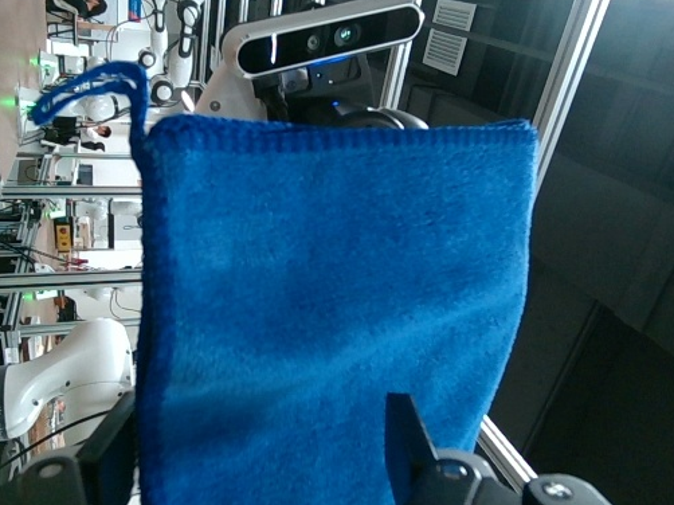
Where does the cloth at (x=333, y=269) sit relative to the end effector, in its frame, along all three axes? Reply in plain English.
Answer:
0.02 m to the right, 0.05 m up and 0.01 m back, relative to the hand.
